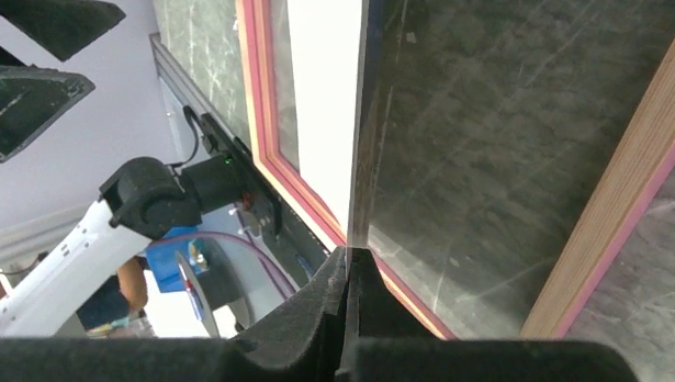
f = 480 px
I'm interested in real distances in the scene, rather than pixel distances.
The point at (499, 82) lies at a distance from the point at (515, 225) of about 7.6cm.
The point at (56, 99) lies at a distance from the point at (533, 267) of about 31.6cm.
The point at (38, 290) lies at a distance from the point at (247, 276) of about 35.7cm.
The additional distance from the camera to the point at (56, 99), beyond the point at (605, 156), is 13.5cm.
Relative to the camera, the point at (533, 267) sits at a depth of 24.7cm.
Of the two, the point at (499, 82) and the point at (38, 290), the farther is the point at (38, 290).
